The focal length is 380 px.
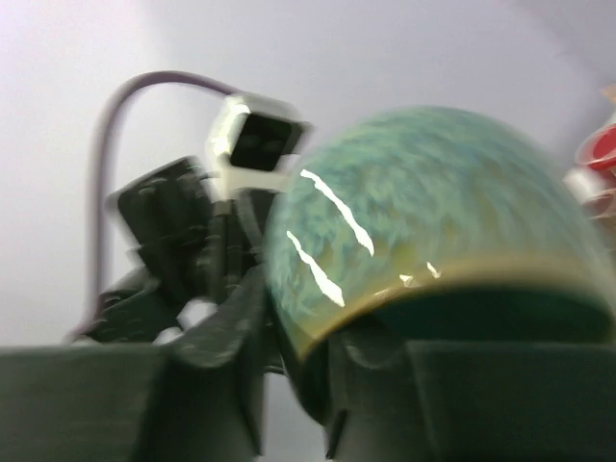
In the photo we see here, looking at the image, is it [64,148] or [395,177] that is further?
[64,148]

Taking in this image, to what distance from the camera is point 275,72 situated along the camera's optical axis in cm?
61.5

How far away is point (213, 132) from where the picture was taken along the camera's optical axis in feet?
1.780

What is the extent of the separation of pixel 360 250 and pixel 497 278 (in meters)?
0.030

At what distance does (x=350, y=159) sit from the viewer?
105 mm

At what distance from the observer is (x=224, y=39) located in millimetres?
573

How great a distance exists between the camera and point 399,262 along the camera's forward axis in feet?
0.279

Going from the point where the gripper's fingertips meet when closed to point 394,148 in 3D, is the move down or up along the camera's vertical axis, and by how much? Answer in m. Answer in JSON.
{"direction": "up", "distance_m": 0.040}

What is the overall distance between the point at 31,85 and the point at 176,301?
16.97 inches

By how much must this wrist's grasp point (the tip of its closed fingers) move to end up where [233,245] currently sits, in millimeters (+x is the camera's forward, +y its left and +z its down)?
(76, 40, -9)

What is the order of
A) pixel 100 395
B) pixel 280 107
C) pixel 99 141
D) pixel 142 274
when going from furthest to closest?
pixel 99 141, pixel 142 274, pixel 280 107, pixel 100 395

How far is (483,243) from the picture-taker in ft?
0.275

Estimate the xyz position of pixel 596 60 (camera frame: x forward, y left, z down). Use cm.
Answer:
(62.1, -48.1, -28.1)

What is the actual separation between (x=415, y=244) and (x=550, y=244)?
0.032m

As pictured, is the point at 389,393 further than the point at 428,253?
No

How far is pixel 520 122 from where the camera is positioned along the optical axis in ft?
2.139

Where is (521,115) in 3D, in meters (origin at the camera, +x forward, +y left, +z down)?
(0.650, -0.373, -0.199)

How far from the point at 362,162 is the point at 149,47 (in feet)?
1.701

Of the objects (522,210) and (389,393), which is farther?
(522,210)

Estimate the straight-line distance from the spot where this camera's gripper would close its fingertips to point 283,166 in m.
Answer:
0.132

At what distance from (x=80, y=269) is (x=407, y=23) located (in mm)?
639

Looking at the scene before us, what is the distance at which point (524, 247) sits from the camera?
0.084 metres

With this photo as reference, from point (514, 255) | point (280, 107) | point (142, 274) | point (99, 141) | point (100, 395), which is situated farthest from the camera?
point (99, 141)

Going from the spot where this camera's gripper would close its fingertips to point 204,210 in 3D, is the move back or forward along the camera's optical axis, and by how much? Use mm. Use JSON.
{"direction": "forward", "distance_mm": 139}

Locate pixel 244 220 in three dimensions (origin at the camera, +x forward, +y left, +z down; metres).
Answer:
(0.223, 0.036, -0.005)

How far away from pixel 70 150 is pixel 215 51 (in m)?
0.253

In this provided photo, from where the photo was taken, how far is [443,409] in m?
0.036
